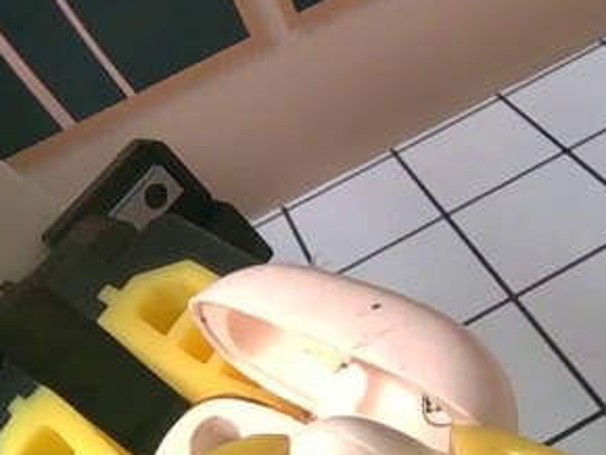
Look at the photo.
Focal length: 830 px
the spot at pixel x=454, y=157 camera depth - 0.63 m.
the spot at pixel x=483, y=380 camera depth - 0.10 m.
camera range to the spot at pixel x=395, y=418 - 0.10 m.
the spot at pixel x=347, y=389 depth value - 0.11 m.
